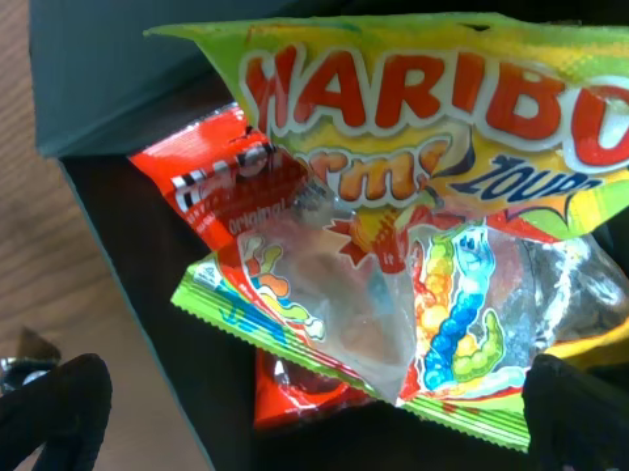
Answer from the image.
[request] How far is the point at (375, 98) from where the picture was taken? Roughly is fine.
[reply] The point at (375, 98) appears at a camera distance of 4 in.
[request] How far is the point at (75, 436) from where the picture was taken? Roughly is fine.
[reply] The point at (75, 436) appears at a camera distance of 3 in.
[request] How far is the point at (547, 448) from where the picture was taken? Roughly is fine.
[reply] The point at (547, 448) appears at a camera distance of 3 in.
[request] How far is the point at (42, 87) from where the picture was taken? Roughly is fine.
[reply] The point at (42, 87) appears at a camera distance of 6 in.
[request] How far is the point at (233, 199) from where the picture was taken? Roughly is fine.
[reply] The point at (233, 199) appears at a camera distance of 7 in.
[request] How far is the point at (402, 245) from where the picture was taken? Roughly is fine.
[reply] The point at (402, 245) appears at a camera distance of 5 in.
